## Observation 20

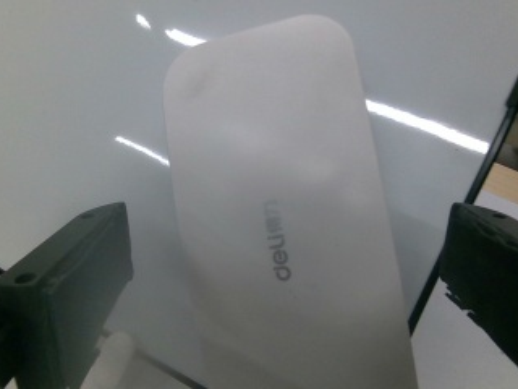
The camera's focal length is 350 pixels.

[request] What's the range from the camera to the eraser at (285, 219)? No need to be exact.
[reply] Somewhere near 12 centimetres.
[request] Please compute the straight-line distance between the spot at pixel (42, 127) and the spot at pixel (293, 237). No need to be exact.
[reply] Roughly 12 centimetres in a straight line.
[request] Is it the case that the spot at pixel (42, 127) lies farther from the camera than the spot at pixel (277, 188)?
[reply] yes
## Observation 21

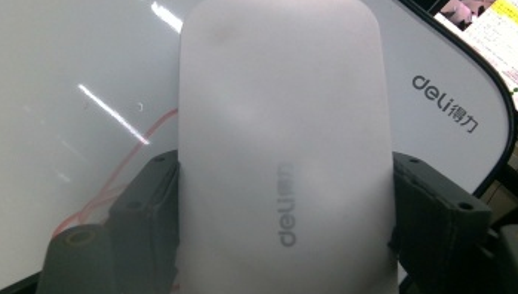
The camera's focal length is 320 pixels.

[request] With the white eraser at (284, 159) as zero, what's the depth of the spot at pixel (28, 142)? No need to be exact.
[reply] It's 4 centimetres farther away.
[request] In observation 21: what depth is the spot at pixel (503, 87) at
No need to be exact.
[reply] Close to 12 centimetres.
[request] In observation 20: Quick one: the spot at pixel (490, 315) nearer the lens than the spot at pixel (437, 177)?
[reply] yes
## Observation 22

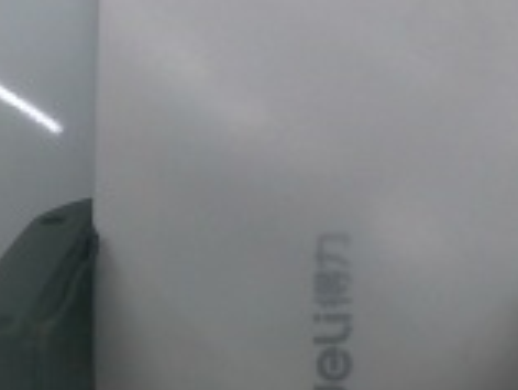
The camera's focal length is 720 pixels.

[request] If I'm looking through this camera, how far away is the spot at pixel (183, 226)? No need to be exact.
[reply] About 9 centimetres.
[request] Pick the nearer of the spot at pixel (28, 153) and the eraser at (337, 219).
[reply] The eraser at (337, 219) is in front.
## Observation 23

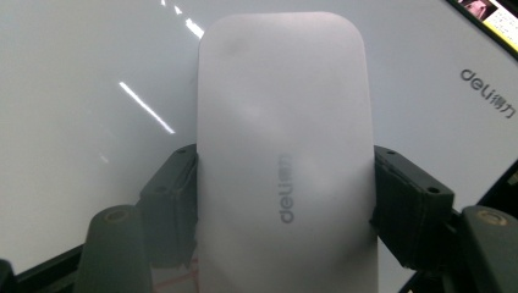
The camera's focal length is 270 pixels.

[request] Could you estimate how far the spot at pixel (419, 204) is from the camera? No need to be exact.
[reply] 7 centimetres.
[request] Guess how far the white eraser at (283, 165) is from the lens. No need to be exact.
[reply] Depth: 9 centimetres.
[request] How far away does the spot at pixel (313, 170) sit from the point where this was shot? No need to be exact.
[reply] Looks like 9 centimetres.
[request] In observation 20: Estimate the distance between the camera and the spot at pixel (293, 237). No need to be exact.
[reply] It's 12 centimetres away.
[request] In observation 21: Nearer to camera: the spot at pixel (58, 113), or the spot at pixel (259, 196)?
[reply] The spot at pixel (259, 196), by the look of it.
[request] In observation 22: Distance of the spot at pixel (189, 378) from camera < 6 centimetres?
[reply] no
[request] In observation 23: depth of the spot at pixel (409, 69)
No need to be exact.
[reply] It's 12 centimetres away.
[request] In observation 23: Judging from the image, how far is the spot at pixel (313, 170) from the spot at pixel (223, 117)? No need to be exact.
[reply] Around 3 centimetres.
